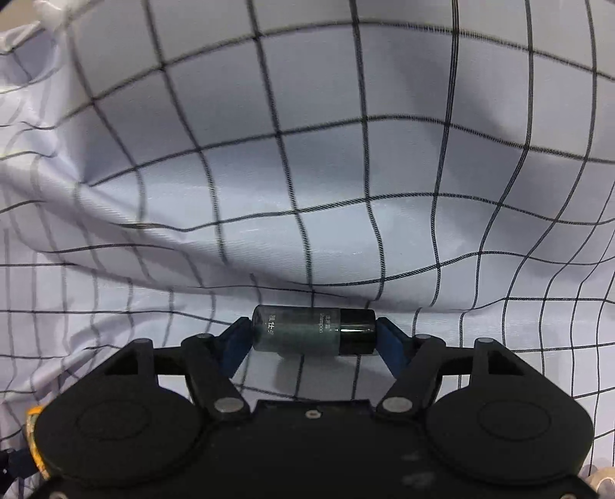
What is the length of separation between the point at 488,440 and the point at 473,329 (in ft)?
0.393

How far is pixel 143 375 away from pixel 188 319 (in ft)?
0.371

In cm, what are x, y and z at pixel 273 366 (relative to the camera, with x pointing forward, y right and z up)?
(16.6, -2.5, -6.9)

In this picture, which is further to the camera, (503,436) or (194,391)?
(194,391)

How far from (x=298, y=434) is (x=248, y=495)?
0.058 ft

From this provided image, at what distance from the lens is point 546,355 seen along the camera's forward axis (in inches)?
5.68

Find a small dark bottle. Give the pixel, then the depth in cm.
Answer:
[313,332], 12.6 cm

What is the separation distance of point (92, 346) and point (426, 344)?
0.215 m

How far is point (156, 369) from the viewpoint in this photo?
0.257 feet

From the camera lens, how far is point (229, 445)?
4.4cm

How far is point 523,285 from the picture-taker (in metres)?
0.131

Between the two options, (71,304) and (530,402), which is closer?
(530,402)

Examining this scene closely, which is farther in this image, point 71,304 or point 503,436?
point 71,304

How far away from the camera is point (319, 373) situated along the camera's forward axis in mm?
163

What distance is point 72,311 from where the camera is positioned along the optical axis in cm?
15.1

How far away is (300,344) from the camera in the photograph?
0.127 metres

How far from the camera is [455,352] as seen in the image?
0.081m

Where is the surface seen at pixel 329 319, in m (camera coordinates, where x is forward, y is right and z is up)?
(0.129, 0.007, -0.030)
